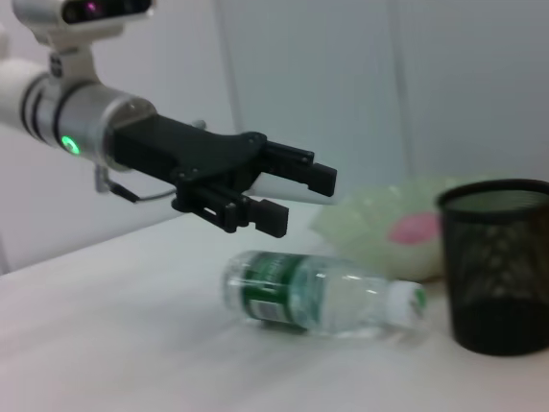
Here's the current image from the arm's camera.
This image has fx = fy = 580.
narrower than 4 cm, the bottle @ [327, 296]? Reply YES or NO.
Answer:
NO.
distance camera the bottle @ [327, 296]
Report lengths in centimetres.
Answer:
43.9 cm.
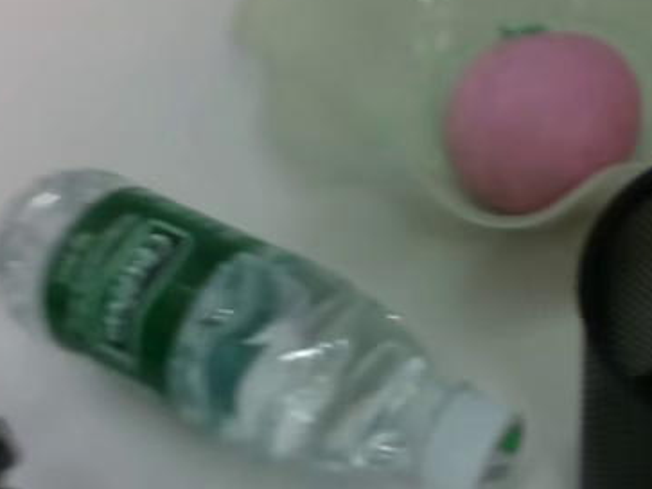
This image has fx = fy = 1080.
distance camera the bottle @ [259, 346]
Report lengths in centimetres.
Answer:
30.9 cm.
